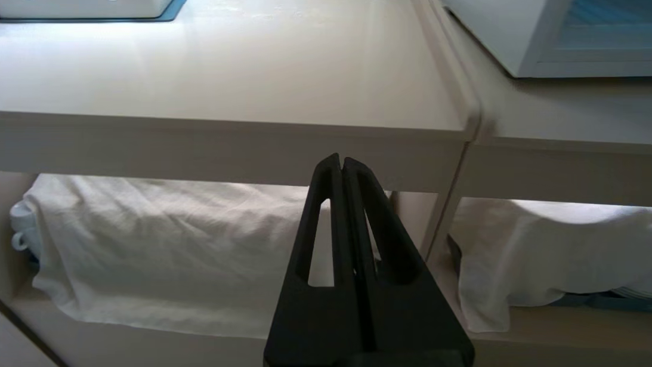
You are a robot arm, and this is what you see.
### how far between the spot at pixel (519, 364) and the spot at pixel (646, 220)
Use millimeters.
A straight line from the spot at pixel (519, 364) to the spot at pixel (646, 220) would be 381 millimeters long.

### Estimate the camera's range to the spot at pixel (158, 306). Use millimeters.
In camera coordinates, the spot at pixel (158, 306) has a depth of 792 millimeters.

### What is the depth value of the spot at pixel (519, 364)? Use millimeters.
In camera coordinates, the spot at pixel (519, 364) has a depth of 851 millimeters.

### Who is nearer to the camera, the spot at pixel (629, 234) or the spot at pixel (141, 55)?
Of the spot at pixel (141, 55) and the spot at pixel (629, 234), the one nearer the lens is the spot at pixel (141, 55).

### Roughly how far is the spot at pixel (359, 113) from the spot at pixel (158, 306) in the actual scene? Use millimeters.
Taking depth into account, the spot at pixel (359, 113) and the spot at pixel (158, 306) are 612 millimeters apart.

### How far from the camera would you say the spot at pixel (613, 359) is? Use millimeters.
The depth of the spot at pixel (613, 359) is 818 millimeters.

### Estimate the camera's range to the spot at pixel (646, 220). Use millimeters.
The spot at pixel (646, 220) lies at roughly 712 millimeters from the camera.

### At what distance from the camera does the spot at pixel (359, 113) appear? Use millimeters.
In camera coordinates, the spot at pixel (359, 113) has a depth of 457 millimeters.

